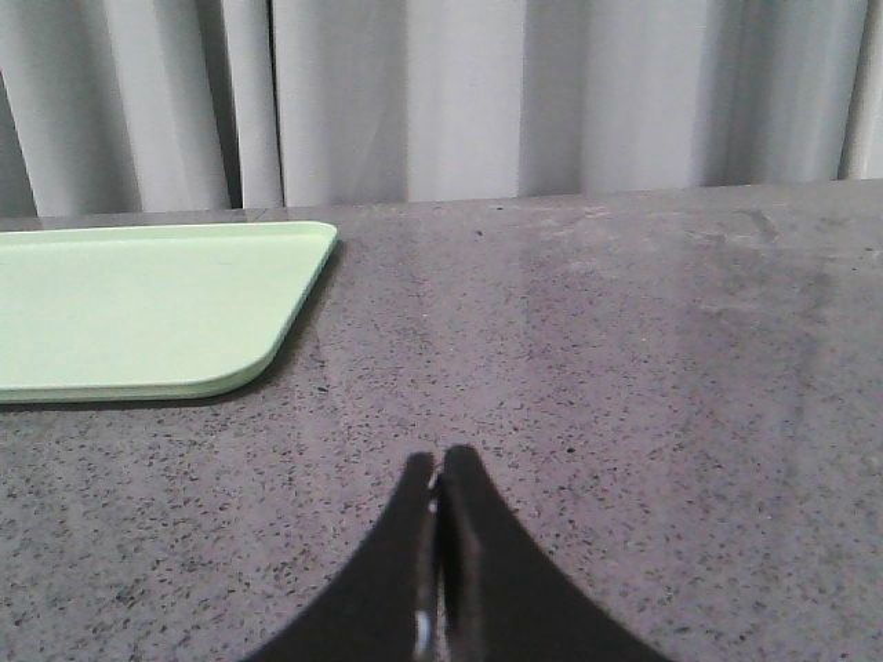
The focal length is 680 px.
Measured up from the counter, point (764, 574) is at 0.000 m.
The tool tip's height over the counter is 0.088 m.
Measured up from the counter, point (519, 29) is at 0.146 m.
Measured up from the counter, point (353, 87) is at 0.104 m.
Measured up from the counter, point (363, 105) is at 0.088 m.
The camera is 0.165 m above the counter.
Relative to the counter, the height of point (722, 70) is 0.101 m.
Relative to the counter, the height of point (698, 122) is 0.058 m.
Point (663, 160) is 0.024 m above the counter.
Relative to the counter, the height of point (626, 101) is 0.079 m.
